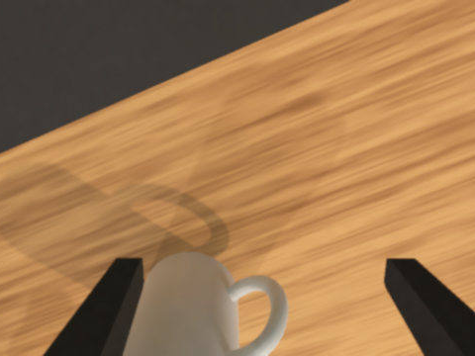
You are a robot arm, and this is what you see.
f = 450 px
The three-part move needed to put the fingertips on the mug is 24 mm to the left, 84 mm down and 100 mm forward.
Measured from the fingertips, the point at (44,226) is 230 mm away.
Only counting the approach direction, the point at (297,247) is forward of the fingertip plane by 170 mm.
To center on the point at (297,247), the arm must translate right.
